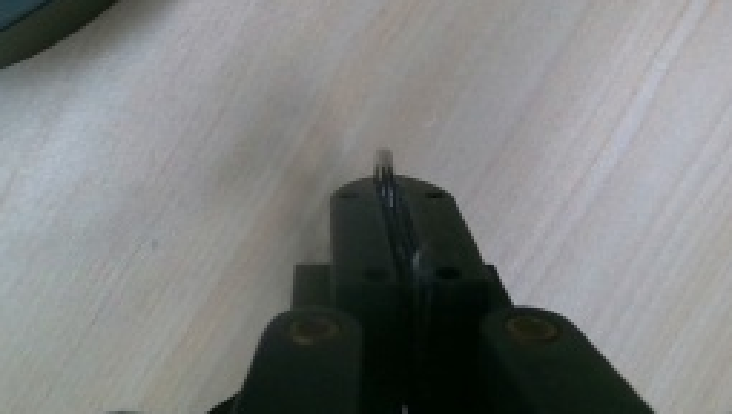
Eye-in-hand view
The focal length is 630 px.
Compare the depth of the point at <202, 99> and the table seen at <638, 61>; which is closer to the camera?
Of the two, the point at <202, 99> and the table seen at <638, 61>, the one nearest the camera is the point at <202, 99>.
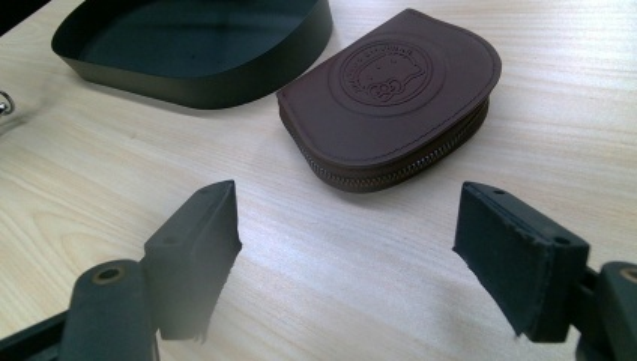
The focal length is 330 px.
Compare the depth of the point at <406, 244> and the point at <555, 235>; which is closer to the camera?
Of the two, the point at <406, 244> and the point at <555, 235>, the one nearest the camera is the point at <555, 235>.
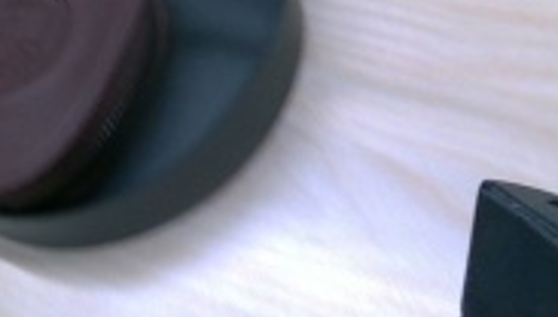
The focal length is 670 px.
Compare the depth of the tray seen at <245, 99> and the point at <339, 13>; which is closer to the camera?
Of the two, the tray seen at <245, 99> and the point at <339, 13>, the one nearest the camera is the tray seen at <245, 99>.
